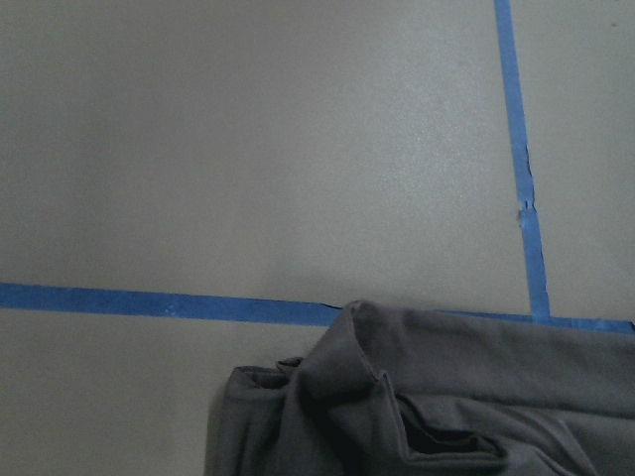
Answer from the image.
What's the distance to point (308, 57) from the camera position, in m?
The depth of point (308, 57) is 0.240 meters.
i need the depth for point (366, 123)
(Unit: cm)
Point (366, 123) appears at a camera distance of 23.3 centimeters.
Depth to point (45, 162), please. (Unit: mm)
The estimated depth of point (45, 162) from the camera is 204 millimeters.
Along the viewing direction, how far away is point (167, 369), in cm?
Looking through the camera, point (167, 369) is about 18.6 centimeters away.
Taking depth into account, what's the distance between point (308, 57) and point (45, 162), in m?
In the real scene, point (308, 57) and point (45, 162) are separated by 0.136 meters, point to point.
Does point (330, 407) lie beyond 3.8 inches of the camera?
Yes.
